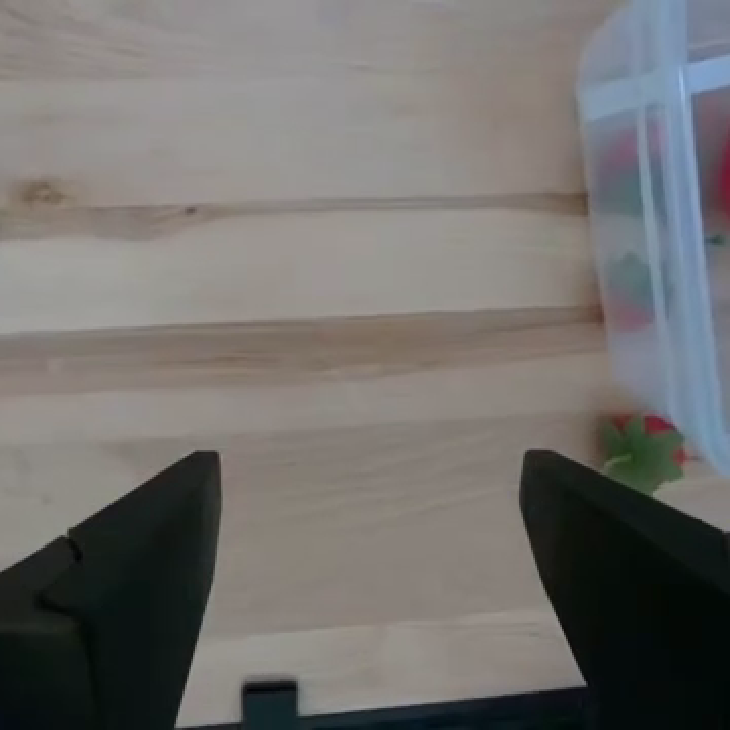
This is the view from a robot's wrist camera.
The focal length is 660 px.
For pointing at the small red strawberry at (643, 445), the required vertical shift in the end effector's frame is down.
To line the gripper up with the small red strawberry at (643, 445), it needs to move 123 mm to the right.
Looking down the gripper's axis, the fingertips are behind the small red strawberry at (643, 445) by 146 mm.
